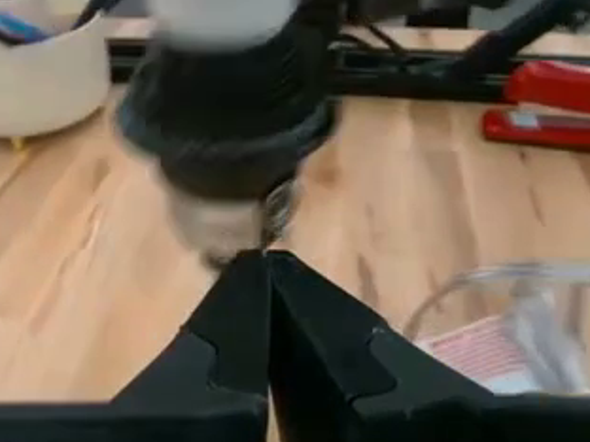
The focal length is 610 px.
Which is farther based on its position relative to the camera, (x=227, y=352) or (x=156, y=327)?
(x=156, y=327)

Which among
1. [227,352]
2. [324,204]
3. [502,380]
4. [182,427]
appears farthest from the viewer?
[324,204]

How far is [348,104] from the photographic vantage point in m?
0.62

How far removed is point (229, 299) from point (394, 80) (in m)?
0.55

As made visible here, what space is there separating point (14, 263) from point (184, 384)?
1.300 ft

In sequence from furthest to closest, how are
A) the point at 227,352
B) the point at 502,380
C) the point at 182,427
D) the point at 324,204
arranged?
the point at 324,204
the point at 502,380
the point at 227,352
the point at 182,427

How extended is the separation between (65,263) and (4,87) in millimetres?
159

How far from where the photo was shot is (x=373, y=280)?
0.42 meters

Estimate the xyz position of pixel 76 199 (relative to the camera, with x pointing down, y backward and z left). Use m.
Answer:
(-0.017, -0.478, 0.177)

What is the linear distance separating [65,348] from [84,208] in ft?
0.47

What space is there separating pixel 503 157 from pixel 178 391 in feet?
1.72

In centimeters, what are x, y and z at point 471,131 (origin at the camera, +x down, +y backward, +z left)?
(-8.4, -58.4, -15.9)

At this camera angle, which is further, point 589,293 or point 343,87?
point 343,87

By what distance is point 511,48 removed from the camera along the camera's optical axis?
1.854 feet

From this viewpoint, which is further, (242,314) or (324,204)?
(324,204)

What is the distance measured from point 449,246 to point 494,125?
15.1cm

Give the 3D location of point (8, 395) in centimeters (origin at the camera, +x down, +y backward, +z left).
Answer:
(9.7, -32.6, 15.9)

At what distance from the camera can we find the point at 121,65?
606 millimetres

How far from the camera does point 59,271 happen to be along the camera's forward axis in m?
0.41

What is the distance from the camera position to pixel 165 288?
15.99 inches

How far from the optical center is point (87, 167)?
0.51m

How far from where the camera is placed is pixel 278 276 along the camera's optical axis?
95 millimetres

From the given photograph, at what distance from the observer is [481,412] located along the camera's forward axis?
41 millimetres
